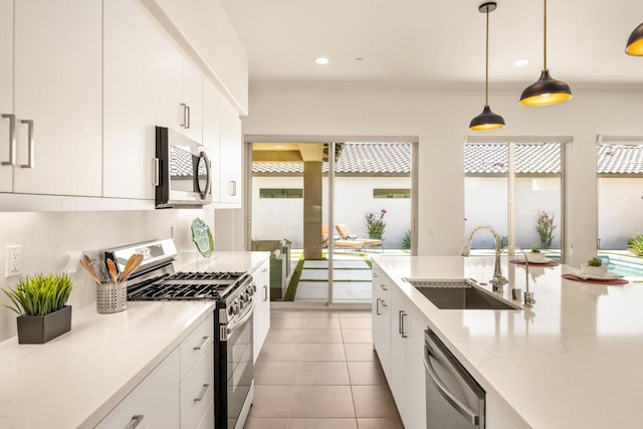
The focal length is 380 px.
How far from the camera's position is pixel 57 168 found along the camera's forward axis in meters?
1.14

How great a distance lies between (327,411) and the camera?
255 cm

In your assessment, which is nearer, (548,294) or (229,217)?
(548,294)

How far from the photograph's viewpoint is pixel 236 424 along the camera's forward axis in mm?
2086

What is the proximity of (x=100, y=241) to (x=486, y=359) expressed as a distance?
1829mm

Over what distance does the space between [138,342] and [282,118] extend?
13.3 feet

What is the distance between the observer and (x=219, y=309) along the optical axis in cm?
187

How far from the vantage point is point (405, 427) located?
2170mm

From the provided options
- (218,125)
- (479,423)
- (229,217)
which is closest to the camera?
(479,423)

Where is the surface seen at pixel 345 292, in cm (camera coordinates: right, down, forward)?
(32, 107, 520)

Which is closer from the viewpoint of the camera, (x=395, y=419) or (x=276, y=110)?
(x=395, y=419)

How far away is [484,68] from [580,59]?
95 centimetres

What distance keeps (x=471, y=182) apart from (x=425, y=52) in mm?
1999

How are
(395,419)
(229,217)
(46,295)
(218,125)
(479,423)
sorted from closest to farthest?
(479,423) → (46,295) → (395,419) → (218,125) → (229,217)

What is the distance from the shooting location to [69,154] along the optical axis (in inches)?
47.1

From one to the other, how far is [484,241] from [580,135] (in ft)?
6.13

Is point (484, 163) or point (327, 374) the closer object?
point (327, 374)

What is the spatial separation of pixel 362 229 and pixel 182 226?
2.73 meters

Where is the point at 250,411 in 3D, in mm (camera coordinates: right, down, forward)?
(-471, 1309, 2539)

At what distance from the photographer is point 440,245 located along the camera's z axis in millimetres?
5078

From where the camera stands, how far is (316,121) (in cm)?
504

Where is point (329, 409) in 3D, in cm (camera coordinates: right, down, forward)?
(5, 132, 258)

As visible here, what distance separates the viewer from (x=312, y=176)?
17.1ft
